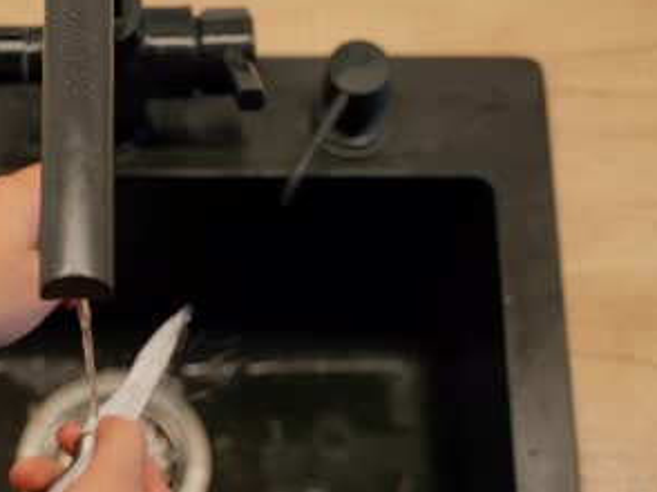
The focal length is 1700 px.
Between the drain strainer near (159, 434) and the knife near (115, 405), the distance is 90mm.
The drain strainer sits 1036mm from the camera.
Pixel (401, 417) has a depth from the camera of 1030mm.
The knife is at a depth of 953mm.
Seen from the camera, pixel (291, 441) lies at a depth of 1030mm.
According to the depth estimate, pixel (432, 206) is 970mm from the camera.
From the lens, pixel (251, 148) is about 947mm away.
